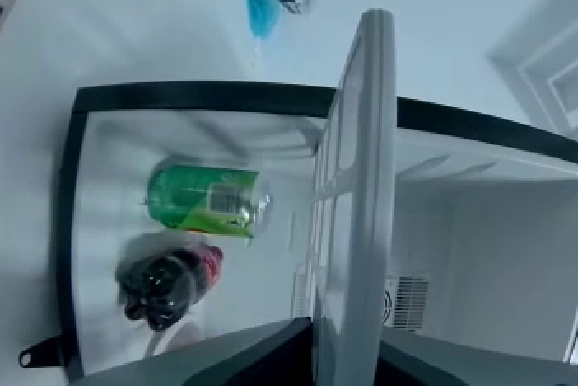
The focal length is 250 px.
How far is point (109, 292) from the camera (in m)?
0.166
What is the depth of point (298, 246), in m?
0.351
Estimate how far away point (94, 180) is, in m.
0.154
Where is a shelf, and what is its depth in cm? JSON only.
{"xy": [359, 233], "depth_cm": 6.1}
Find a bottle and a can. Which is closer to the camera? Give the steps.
Bottle: at (163, 279), depth ~ 17.7 cm
Can: at (205, 197), depth ~ 20.7 cm
Compare the depths: 17.7 < 20.7
Answer: bottle
